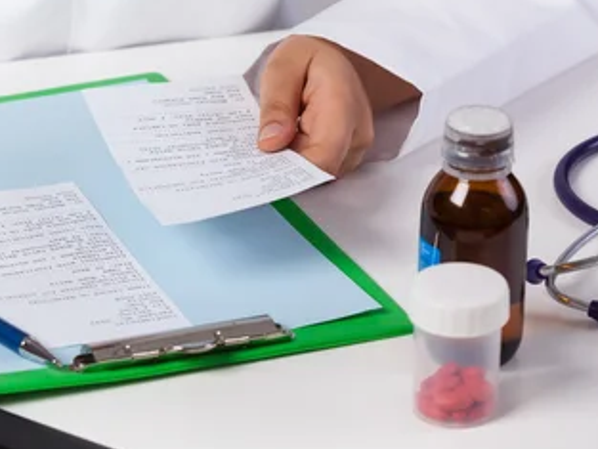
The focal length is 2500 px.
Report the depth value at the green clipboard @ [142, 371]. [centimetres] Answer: 112.8 cm
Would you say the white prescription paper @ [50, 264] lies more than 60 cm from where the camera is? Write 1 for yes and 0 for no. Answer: 1
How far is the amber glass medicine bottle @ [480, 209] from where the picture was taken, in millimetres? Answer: 1107 mm
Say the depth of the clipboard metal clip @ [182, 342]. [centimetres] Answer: 113.5 cm
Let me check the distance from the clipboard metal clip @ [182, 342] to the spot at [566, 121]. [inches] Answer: 13.8 in
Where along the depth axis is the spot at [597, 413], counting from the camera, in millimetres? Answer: 1096 mm
